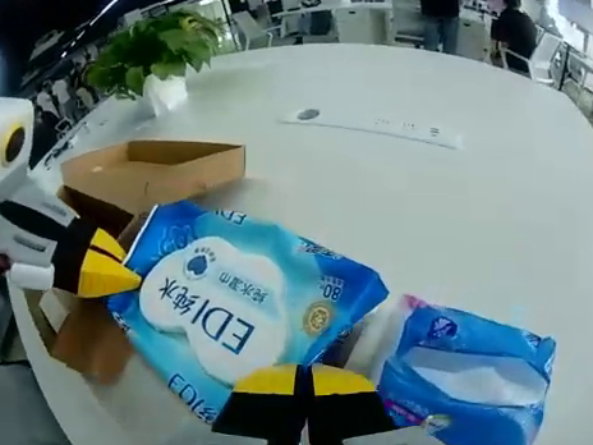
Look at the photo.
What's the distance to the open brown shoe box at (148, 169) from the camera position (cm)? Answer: 39.1 cm
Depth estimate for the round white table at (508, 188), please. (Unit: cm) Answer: 26.2 cm
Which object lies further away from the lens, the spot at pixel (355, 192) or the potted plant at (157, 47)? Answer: the potted plant at (157, 47)
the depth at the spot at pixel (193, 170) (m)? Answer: 0.253 m
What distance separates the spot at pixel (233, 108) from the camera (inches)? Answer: 21.1 in
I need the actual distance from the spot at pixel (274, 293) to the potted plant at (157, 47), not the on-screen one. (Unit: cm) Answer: 66.7 cm
